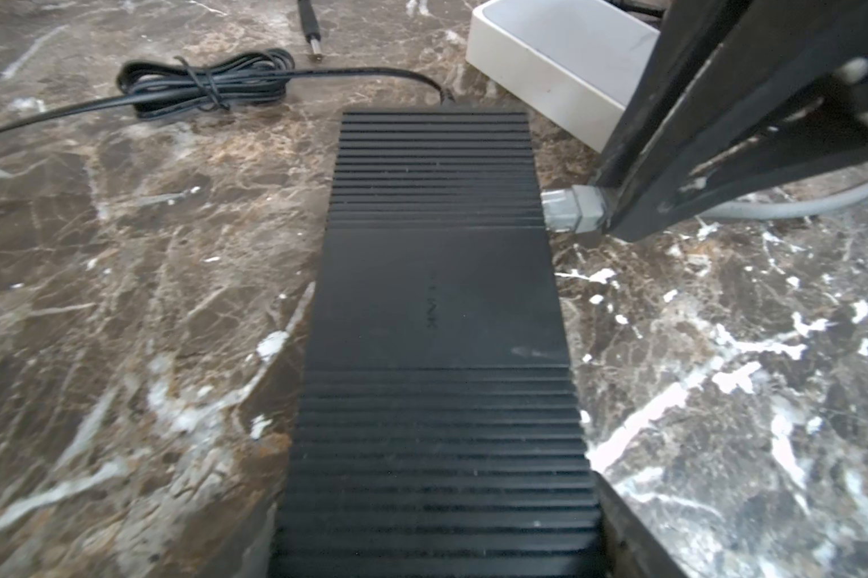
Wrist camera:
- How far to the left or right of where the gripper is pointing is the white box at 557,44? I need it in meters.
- right 0.059 m
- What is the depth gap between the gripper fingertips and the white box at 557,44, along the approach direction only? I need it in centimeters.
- 14.2 cm
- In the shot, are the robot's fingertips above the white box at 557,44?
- no
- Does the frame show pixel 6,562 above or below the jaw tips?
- below
